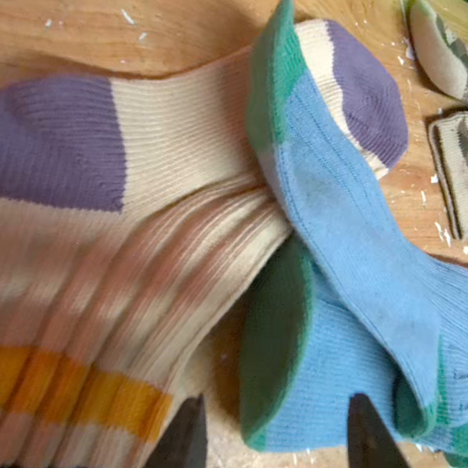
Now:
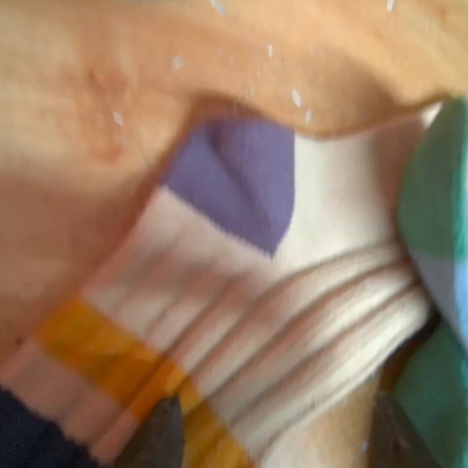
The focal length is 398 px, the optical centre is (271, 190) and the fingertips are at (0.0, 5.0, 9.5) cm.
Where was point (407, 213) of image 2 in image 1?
[248, 123]
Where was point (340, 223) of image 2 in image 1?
[193, 161]
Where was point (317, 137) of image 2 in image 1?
[153, 78]
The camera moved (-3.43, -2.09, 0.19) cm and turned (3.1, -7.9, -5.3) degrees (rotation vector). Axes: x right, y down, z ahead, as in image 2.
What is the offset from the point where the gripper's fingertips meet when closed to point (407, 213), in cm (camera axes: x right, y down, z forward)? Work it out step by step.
Match in image 1: (248, 123)
Lens distortion: small
With the camera's turn undone = (248, 123) rotated by (-3.1, 7.9, 5.3) degrees = (308, 146)
Disparity in x = 308 - 407 = -99 px
Pixels from centre = 308 - 271 = 37 px
Depth = (focal length * move right - pixels from centre * move ahead) / disparity = (398 * (-3.43) - 37 * 0.19) / (-99) = (-1365.14 - 7.03) / (-99) = -1372.17 / (-99) = 13.9 cm
Right of the camera = (x - centre x) * depth / focal length = (407 - 271) * 13.9 / 398 = 4.7 cm
Down from the camera = (y - centre y) * depth / focal length = (213 - 190) * 13.9 / 398 = 0.8 cm
From the fingertips = (right, down, depth) - fingertips = (4.7, 0.8, 13.9) - (0.0, 5.0, 9.5) = (4.7, -4.2, 4.4) cm
If I closed now, would that point be between the fingertips? no
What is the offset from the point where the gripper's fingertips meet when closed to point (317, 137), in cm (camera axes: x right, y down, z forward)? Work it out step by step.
Match in image 1: (153, 78)
Lens distortion: small
With the camera's turn undone = (153, 78) rotated by (-3.1, 7.9, 5.3) degrees = (221, 96)
Disparity in x = 221 - 317 = -96 px
Pixels from centre = 221 - 271 = -50 px
Depth = (focal length * move right - pixels from centre * move ahead) / disparity = (398 * (-3.43) - (-50) * 0.19) / (-96) = (-1365.14 - (-9.5)) / (-96) = -1355.64 / (-96) = 14.1 cm
Right of the camera = (x - centre x) * depth / focal length = (317 - 271) * 14.1 / 398 = 1.6 cm
Down from the camera = (y - centre y) * depth / focal length = (137 - 190) * 14.1 / 398 = -1.9 cm
From the fingertips = (right, down, depth) - fingertips = (1.6, -1.9, 14.1) - (0.0, 5.0, 9.5) = (1.6, -6.9, 4.6) cm
If I closed now, would that point be between the fingertips? no
